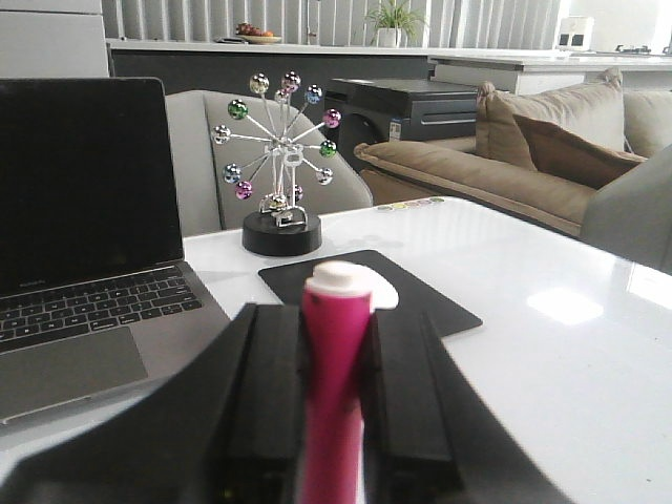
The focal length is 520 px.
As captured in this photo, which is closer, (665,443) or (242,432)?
(242,432)

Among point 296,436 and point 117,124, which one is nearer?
point 296,436

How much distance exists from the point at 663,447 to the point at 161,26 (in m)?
2.661

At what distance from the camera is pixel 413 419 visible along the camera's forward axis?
79 mm

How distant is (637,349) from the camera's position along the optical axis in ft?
1.548

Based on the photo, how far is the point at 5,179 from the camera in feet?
1.524

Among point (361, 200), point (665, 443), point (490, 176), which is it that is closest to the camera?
point (665, 443)

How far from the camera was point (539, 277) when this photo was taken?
0.610 meters

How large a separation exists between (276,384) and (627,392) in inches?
16.35

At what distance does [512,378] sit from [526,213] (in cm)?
67.7

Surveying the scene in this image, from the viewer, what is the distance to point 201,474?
0.065 meters

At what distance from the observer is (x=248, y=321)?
105 mm

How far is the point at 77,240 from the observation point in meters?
0.510

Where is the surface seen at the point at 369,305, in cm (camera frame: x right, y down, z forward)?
(0.7, 1.6, 11.0)

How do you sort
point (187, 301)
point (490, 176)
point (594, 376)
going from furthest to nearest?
point (490, 176) > point (187, 301) > point (594, 376)

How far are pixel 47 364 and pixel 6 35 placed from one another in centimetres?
197.5

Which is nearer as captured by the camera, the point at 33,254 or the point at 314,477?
the point at 314,477

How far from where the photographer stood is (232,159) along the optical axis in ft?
2.716

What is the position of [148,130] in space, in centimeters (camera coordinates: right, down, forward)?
(-18.9, -10.1, 52.4)

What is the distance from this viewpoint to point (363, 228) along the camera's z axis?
749 mm

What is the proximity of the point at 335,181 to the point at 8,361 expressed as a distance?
0.521 meters

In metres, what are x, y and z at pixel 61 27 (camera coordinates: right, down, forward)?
(-1.039, -0.766, 1.973)

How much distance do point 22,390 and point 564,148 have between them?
103.4 cm
